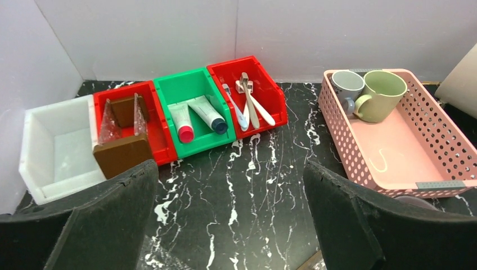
gripper tip distance to the white tube at pixel column 199, row 103: 415mm
